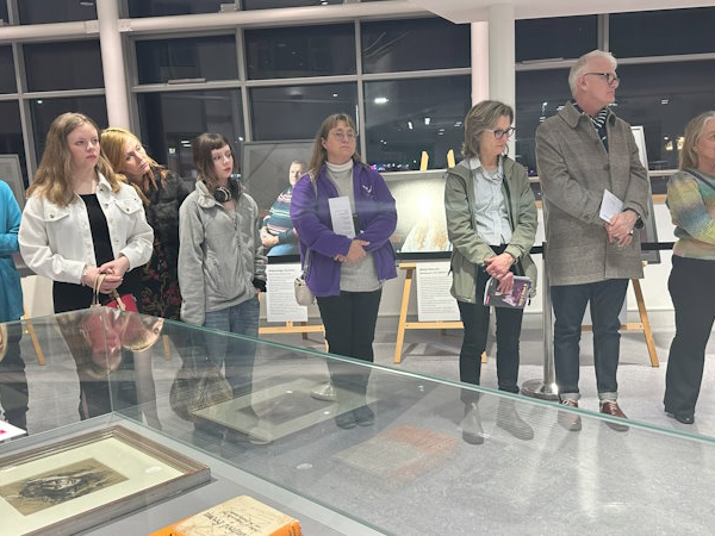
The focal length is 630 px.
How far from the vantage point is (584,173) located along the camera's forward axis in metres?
2.78

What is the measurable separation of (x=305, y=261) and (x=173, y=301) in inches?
24.4

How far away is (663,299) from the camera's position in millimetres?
4668

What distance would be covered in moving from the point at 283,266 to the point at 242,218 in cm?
172

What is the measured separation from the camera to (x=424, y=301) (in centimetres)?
438

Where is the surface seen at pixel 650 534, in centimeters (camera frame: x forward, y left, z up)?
(65, -30, -27)

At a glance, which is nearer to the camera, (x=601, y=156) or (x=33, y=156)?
(x=601, y=156)

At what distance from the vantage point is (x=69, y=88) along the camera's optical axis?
24.4 ft

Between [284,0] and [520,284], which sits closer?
[520,284]

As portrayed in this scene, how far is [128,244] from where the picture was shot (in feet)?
8.57

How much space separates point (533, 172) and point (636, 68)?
147 cm

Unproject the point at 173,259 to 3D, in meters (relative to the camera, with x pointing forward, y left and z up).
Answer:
(2.87, 0.83, 0.04)

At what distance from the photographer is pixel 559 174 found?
9.06 feet

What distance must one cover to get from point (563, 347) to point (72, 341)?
2.15 m

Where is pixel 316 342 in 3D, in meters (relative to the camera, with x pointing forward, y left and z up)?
(4.96, 0.32, -0.59)

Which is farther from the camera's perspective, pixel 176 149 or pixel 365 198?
pixel 176 149

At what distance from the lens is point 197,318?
2649 millimetres

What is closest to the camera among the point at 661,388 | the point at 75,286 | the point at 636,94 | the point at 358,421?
the point at 358,421

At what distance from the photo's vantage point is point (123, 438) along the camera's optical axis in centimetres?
118

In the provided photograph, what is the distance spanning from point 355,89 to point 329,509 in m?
6.65

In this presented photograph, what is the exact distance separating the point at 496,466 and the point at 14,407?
94 centimetres

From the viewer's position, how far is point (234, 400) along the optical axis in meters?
1.12

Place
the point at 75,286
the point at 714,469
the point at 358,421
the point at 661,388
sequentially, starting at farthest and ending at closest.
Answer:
the point at 661,388, the point at 75,286, the point at 358,421, the point at 714,469
